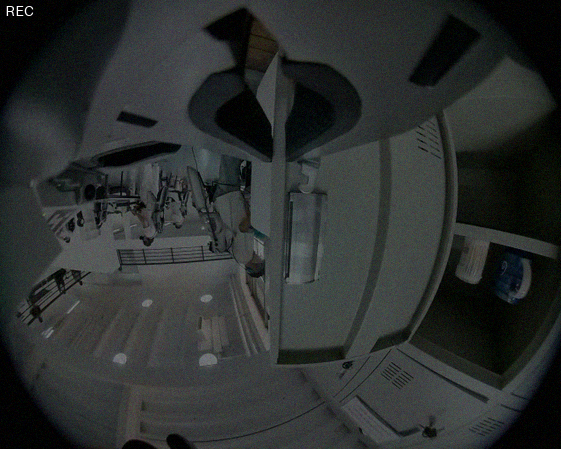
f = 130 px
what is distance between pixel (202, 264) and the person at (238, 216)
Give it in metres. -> 4.6m.
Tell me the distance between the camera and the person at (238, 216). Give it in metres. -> 1.0m.
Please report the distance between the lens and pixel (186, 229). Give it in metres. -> 4.3m.
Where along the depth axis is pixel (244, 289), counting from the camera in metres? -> 4.5m.
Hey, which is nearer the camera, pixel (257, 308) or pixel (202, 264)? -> Pixel (257, 308).
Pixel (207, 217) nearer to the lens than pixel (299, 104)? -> Nope.
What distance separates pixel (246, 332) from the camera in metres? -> 3.1m.
